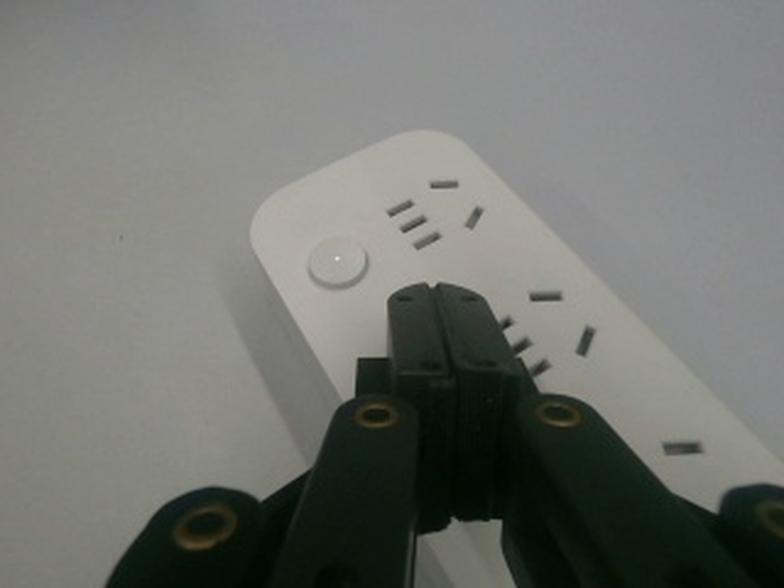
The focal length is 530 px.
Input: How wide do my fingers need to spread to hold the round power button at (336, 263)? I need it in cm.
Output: 1.5 centimetres
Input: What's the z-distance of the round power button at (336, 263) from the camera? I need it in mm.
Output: 135 millimetres
